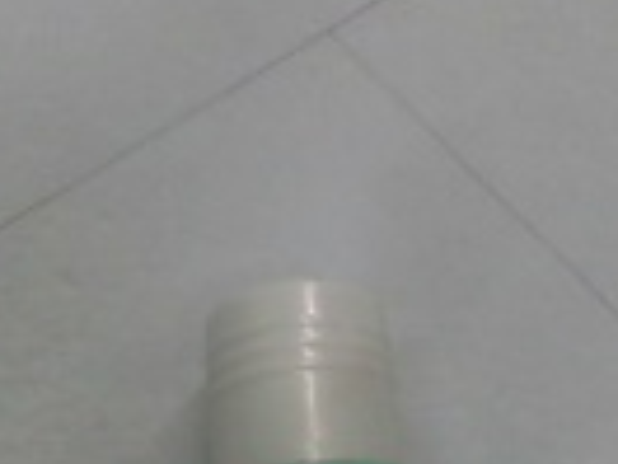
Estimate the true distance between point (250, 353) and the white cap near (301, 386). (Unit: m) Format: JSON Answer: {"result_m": 0.008}
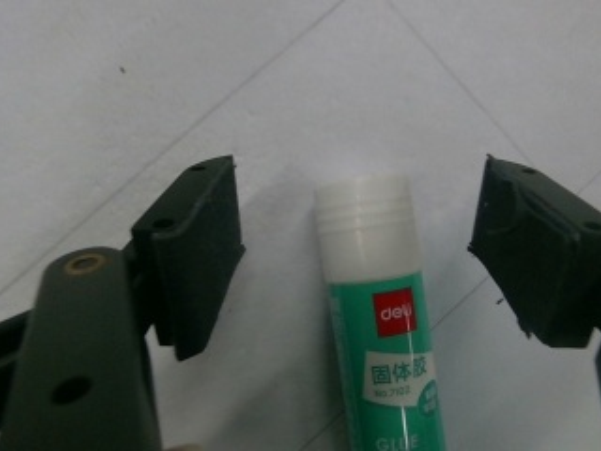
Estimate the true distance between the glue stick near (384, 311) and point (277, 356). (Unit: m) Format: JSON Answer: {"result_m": 0.040}
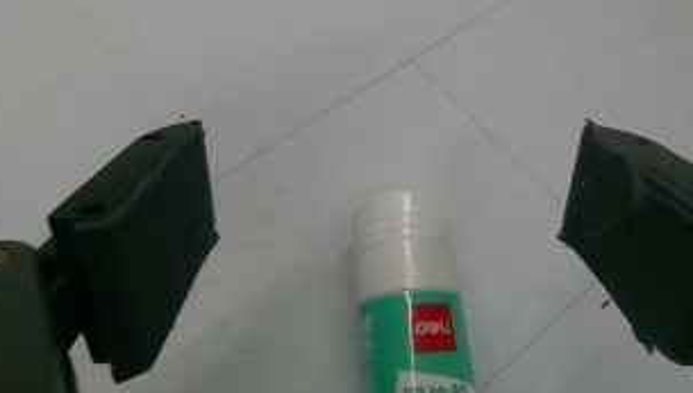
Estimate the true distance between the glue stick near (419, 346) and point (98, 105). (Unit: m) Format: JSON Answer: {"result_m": 0.127}
